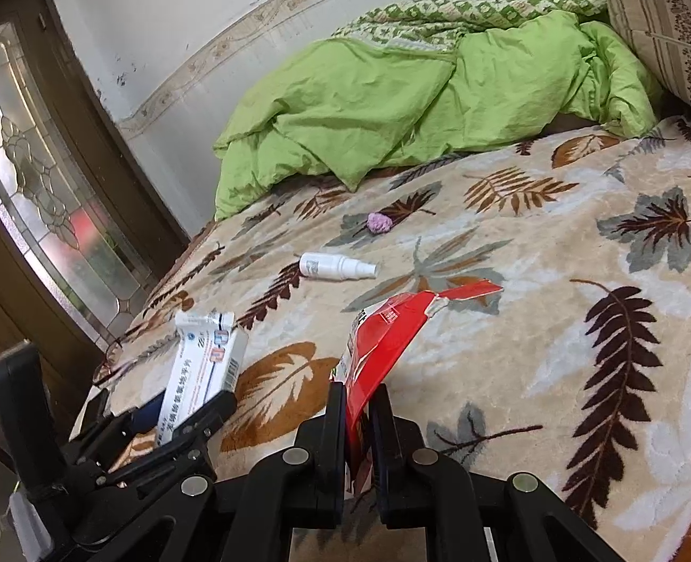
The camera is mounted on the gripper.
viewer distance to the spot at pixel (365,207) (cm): 51.5
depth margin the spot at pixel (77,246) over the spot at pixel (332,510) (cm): 72.6
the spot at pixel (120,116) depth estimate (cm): 93.8
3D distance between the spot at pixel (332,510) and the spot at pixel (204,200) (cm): 130.2
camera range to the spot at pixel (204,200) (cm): 118.2
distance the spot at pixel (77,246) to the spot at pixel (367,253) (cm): 97.4
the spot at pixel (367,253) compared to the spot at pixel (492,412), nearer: spot at pixel (492,412)
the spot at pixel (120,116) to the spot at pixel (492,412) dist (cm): 143.8
